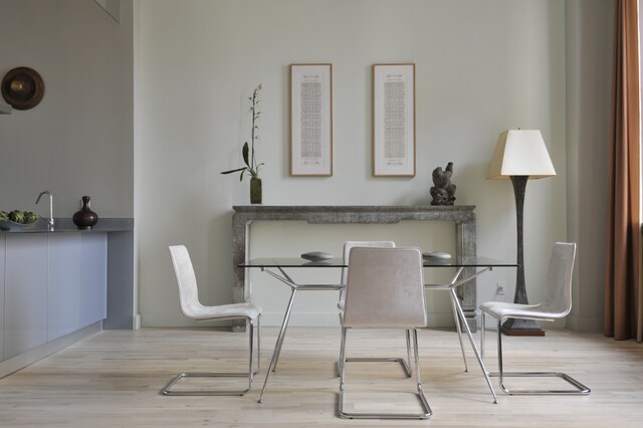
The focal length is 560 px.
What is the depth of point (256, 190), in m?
4.734
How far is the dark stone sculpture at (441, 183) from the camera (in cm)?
466.8
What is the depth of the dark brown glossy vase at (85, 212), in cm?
457.8
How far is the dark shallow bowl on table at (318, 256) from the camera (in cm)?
337.9
